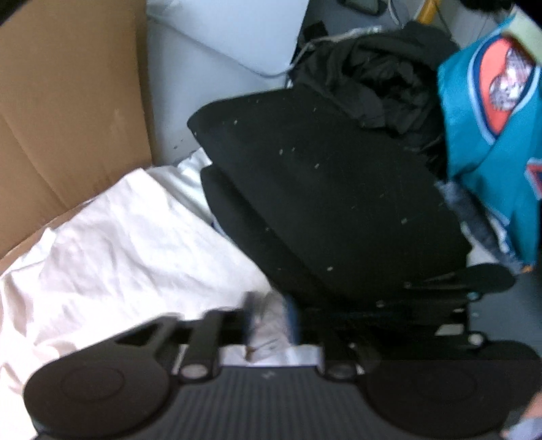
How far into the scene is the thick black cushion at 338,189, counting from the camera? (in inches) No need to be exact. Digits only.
7
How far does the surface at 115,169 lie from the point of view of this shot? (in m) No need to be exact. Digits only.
0.19
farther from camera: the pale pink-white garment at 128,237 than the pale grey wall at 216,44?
No
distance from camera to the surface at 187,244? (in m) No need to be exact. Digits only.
0.16
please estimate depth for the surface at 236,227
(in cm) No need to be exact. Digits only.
16
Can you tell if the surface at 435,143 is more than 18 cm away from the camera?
Yes
